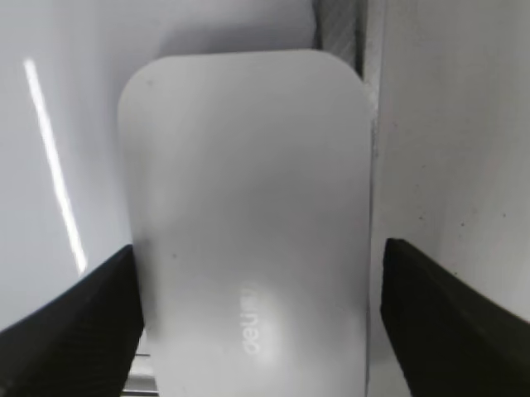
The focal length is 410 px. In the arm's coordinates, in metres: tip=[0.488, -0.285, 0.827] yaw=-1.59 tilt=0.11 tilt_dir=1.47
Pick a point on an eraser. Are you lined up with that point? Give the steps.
Eraser: pixel (249, 224)
Where the gripper would land: (262, 268)
Error right in the picture ≈ -0.003 m
Error up in the picture ≈ 0.020 m
Picture right, in the arm's axes = (cos(yaw), sin(yaw)) = (cos(-1.59), sin(-1.59)) = (-0.019, -1.000)
Picture up, in the arm's axes = (-sin(yaw), cos(yaw)) = (1.000, -0.019)
Move = error right * picture right + error up * picture up = -0.003 * (-0.019, -1.000) + 0.020 * (1.000, -0.019) = (0.020, 0.003) m
New position = tip + move = (0.488, -0.285) + (0.020, 0.003) = (0.508, -0.282) m
Distance to move = sqrt(0.020^2 + 0.003^2) = 0.02022 m
Lined up (within 0.02 m)? 0.02022 >= 0.02, so no
